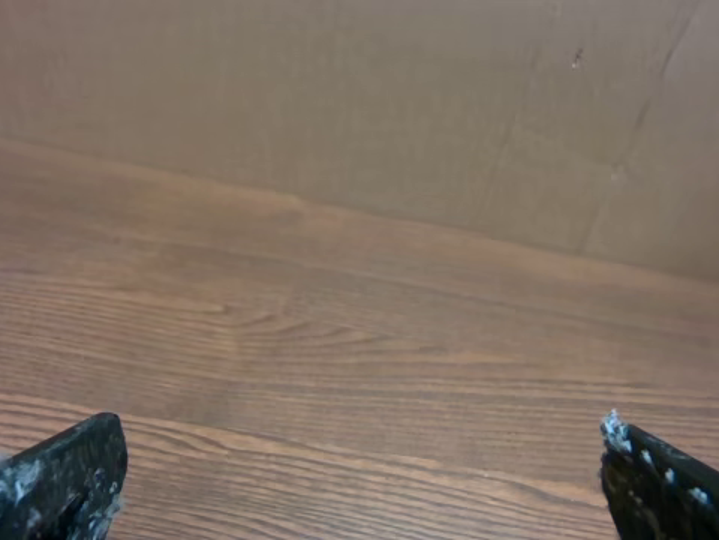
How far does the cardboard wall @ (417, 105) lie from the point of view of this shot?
Depth: 56.5 centimeters.

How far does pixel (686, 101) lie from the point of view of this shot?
Depth: 54.5 centimeters.

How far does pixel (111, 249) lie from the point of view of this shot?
Depth: 43.9 centimeters.

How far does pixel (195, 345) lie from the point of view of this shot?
Depth: 35.3 centimeters.

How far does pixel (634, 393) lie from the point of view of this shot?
Depth: 40.1 centimeters.

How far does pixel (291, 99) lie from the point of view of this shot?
Depth: 56.9 centimeters.

